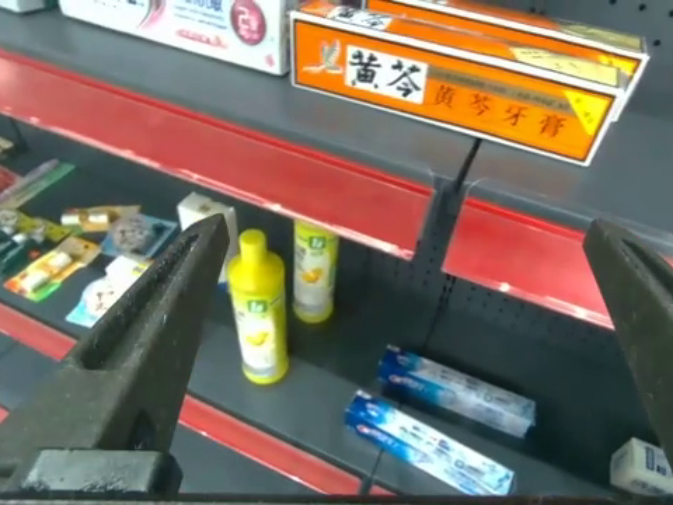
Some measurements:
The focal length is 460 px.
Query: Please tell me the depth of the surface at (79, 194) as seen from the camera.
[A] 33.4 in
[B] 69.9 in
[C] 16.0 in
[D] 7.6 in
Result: A
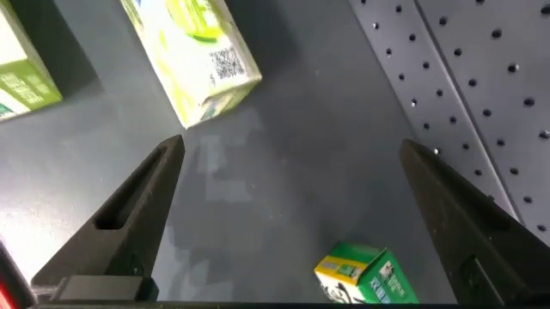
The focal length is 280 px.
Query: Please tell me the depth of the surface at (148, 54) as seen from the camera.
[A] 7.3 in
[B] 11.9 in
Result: A
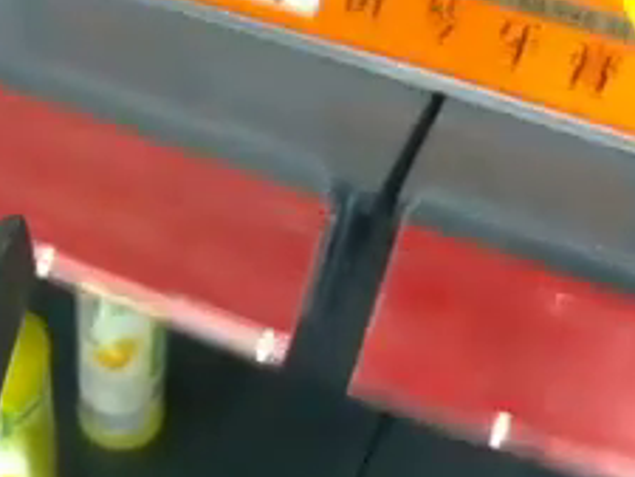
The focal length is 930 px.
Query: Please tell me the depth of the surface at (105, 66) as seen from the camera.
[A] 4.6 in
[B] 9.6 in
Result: B
